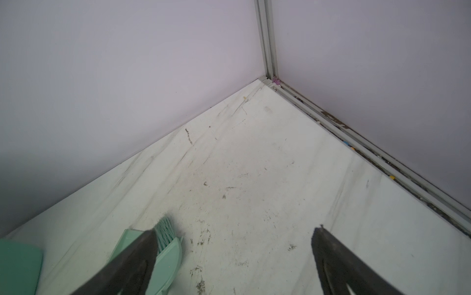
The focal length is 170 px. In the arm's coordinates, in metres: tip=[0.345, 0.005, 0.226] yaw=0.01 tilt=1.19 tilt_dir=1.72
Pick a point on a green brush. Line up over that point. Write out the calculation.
Green brush: pixel (165, 266)
Spot straight below the gripper: (277, 270)
Offset right in the image ~ -0.190 m
Offset up in the image ~ 0.011 m
Image right, in the arm's axes = (cos(yaw), sin(yaw)) = (cos(0.01), sin(0.01)) = (1.000, 0.010)
Image up, in the arm's axes = (-sin(yaw), cos(yaw)) = (-0.010, 1.000)
Move = offset right * image right + offset up * image up = -0.190 * (1.000, 0.010) + 0.011 * (-0.010, 1.000) = (-0.190, 0.009) m
New position = tip + move = (0.345, 0.005) + (-0.190, 0.009) = (0.155, 0.014) m
Distance to move = sqrt((-0.190)**2 + 0.009**2) = 0.190 m
Lined up already (within 0.02 m)? 0.190 >= 0.02, so no
